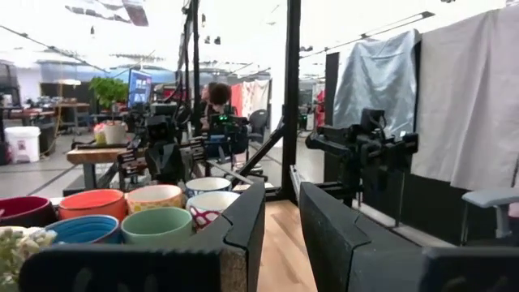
- How far off is the cup @ (152,224) from the hand's fingertips (meters)?
= 0.297
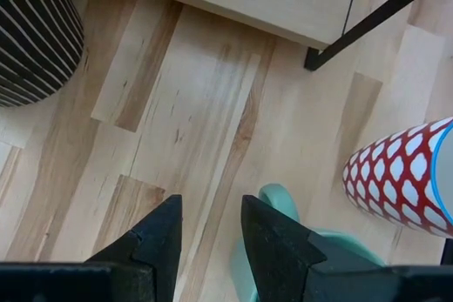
- How far off is the red-and-white patterned mug @ (406,172) from the hand's fingertips (meters)?
= 0.151
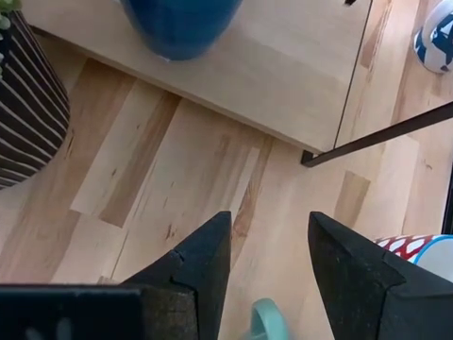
- How far off is the red-and-white patterned mug from the hand's fingertips (meters)?
= 0.189
